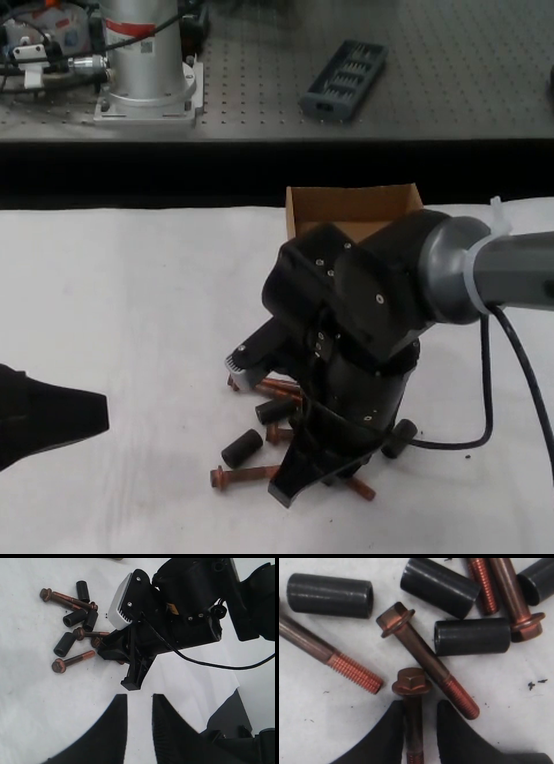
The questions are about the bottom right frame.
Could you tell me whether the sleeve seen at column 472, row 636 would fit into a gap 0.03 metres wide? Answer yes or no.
yes

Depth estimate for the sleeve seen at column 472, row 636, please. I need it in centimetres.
10.7 centimetres

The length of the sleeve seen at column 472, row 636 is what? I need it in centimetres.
3.8 centimetres

